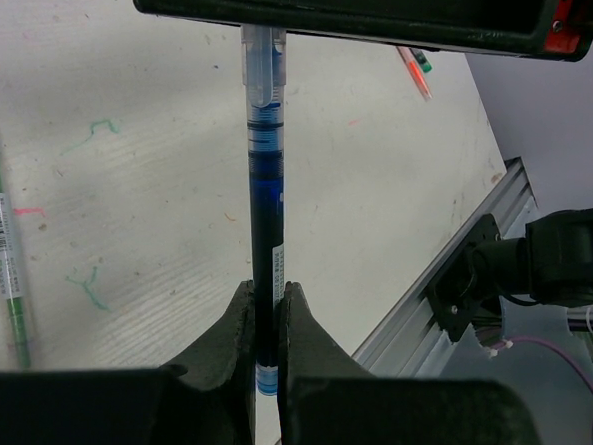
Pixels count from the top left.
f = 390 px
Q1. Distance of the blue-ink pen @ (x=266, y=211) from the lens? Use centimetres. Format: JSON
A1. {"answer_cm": 10.9}

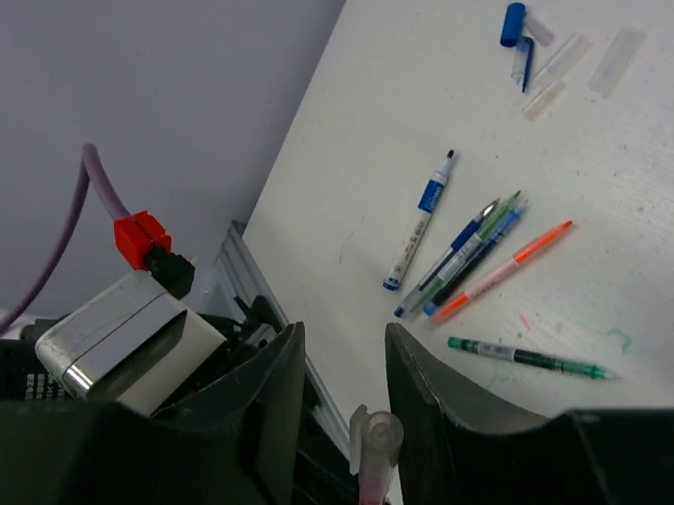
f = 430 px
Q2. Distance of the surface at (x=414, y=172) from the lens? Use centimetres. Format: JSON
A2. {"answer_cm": 42.1}

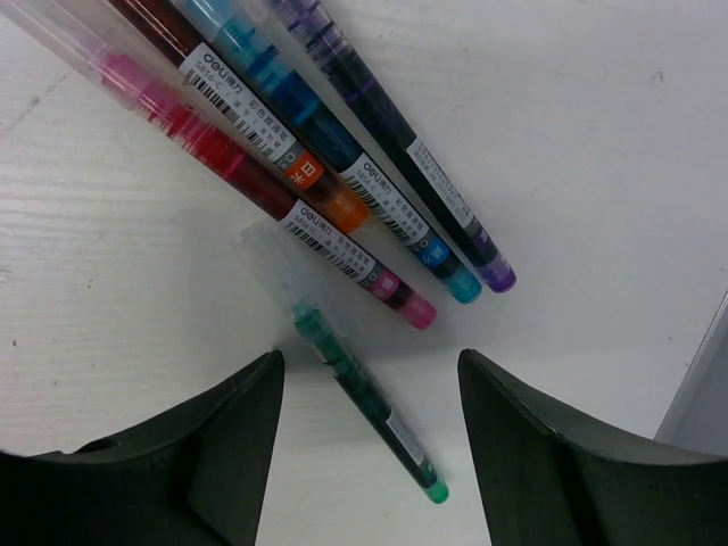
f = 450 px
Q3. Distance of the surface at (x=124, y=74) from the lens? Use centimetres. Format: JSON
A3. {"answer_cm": 10.2}

